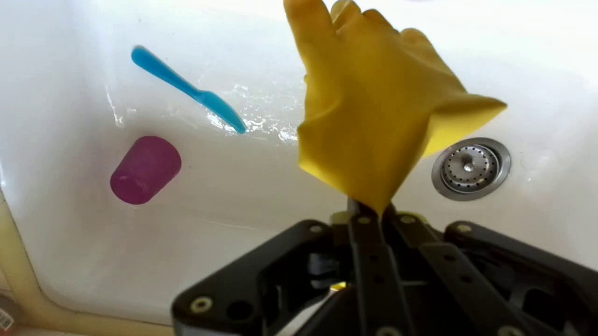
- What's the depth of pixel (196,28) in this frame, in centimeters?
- 42.2 centimeters
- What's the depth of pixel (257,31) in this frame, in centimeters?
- 41.9 centimeters
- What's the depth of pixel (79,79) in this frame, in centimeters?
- 44.2 centimeters
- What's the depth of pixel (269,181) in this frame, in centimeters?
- 54.0 centimeters
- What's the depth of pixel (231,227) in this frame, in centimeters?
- 59.1 centimeters
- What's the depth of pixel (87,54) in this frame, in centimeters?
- 43.8 centimeters
